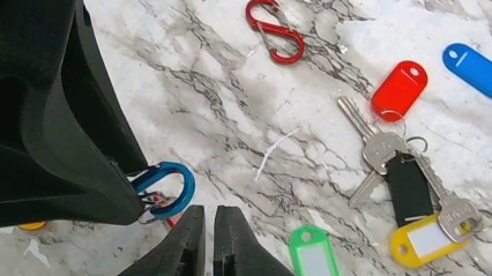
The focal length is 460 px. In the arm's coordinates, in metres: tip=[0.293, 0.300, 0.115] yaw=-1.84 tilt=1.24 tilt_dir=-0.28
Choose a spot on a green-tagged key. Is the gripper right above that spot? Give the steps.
Green-tagged key: at (313, 259)
Spot straight below the gripper: (208, 257)
Offset right in the picture ≈ 0.057 m
Offset up in the picture ≈ -0.002 m
Picture right, in the arm's axes = (cos(yaw), sin(yaw)) = (cos(-1.84), sin(-1.84)) = (-0.266, -0.964)
Picture up, in the arm's axes = (-sin(yaw), cos(yaw)) = (0.964, -0.266)
Move = offset right × picture right + offset up × picture up = 0.057 × (-0.266, -0.964) + (-0.002) × (0.964, -0.266) = (-0.017, -0.054) m
Target = tip + move = (0.293, 0.300) + (-0.017, -0.054) = (0.276, 0.246) m
Distance to move = √((-0.017)² + (-0.054)²) = 0.057 m
Lined up (within 0.02 m)? 0.057 ≥ 0.02, so no
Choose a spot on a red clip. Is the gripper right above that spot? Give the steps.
Red clip: at (265, 28)
Spot straight below the gripper: (208, 257)
Offset right in the picture ≈ 0.033 m
Offset up in the picture ≈ 0.139 m
Picture right, in the arm's axes = (cos(yaw), sin(yaw)) = (cos(-1.84), sin(-1.84)) = (-0.266, -0.964)
Picture up, in the arm's axes = (-sin(yaw), cos(yaw)) = (0.964, -0.266)
Move = offset right × picture right + offset up × picture up = 0.033 × (-0.266, -0.964) + 0.139 × (0.964, -0.266) = (0.125, -0.069) m
Target = tip + move = (0.293, 0.300) + (0.125, -0.069) = (0.418, 0.231) m
Distance to move = √(0.125² + (-0.069)²) = 0.143 m
Lined up (within 0.02 m)? 0.143 ≥ 0.02, so no
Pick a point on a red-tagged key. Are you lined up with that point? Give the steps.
Red-tagged key: at (400, 89)
Spot straight below the gripper: (208, 257)
Offset right in the picture ≈ 0.115 m
Offset up in the picture ≈ 0.098 m
Picture right, in the arm's axes = (cos(yaw), sin(yaw)) = (cos(-1.84), sin(-1.84)) = (-0.266, -0.964)
Picture up, in the arm's axes = (-sin(yaw), cos(yaw)) = (0.964, -0.266)
Move = offset right × picture right + offset up × picture up = 0.115 × (-0.266, -0.964) + 0.098 × (0.964, -0.266) = (0.064, -0.137) m
Target = tip + move = (0.293, 0.300) + (0.064, -0.137) = (0.357, 0.163) m
Distance to move = √(0.064² + (-0.137)²) = 0.151 m
Lined up (within 0.02 m)? 0.151 ≥ 0.02, so no
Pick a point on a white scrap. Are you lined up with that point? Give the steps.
White scrap: at (284, 138)
Spot straight below the gripper: (208, 257)
Offset right in the picture ≈ 0.043 m
Offset up in the picture ≈ 0.068 m
Picture right, in the arm's axes = (cos(yaw), sin(yaw)) = (cos(-1.84), sin(-1.84)) = (-0.266, -0.964)
Picture up, in the arm's axes = (-sin(yaw), cos(yaw)) = (0.964, -0.266)
Move = offset right × picture right + offset up × picture up = 0.043 × (-0.266, -0.964) + 0.068 × (0.964, -0.266) = (0.054, -0.060) m
Target = tip + move = (0.293, 0.300) + (0.054, -0.060) = (0.347, 0.240) m
Distance to move = √(0.054² + (-0.060)²) = 0.081 m
Lined up (within 0.02 m)? 0.081 ≥ 0.02, so no
